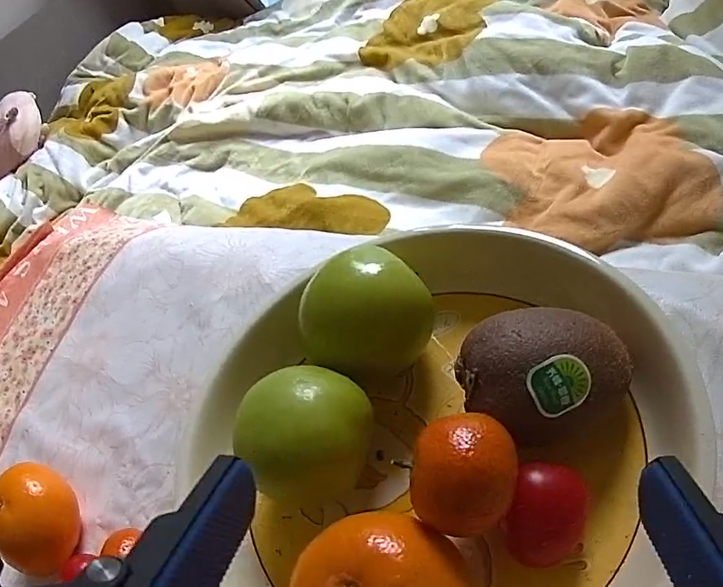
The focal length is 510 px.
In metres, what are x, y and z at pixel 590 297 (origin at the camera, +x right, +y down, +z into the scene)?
(0.090, 0.001, 0.187)

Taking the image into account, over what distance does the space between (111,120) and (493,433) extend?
1182mm

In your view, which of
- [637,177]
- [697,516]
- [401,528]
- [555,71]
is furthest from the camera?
[555,71]

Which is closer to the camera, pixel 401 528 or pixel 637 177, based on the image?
pixel 401 528

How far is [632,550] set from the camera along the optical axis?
0.14 meters

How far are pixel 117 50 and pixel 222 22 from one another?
0.36 metres

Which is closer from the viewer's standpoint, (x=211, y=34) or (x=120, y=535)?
(x=120, y=535)

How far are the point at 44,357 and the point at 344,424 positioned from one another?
0.982ft

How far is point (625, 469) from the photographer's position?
15.6 centimetres

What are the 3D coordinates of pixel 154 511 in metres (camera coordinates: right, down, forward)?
(-0.107, 0.105, 0.222)

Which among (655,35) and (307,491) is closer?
(307,491)

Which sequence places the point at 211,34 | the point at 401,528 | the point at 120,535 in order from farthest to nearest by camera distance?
1. the point at 211,34
2. the point at 120,535
3. the point at 401,528

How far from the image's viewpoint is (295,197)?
2.178ft

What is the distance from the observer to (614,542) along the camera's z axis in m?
0.14

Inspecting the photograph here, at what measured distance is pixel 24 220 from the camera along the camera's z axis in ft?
3.05

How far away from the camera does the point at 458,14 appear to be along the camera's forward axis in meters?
0.75

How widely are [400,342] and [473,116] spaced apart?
54.6 centimetres

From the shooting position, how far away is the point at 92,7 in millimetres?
1268

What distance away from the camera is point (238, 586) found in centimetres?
16.4

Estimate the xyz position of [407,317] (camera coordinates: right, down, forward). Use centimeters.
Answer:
(1.7, 0.9, 18.7)

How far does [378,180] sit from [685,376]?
511 mm

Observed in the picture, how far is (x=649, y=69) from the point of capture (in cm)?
54.6

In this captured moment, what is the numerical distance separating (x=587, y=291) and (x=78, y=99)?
138.4 centimetres
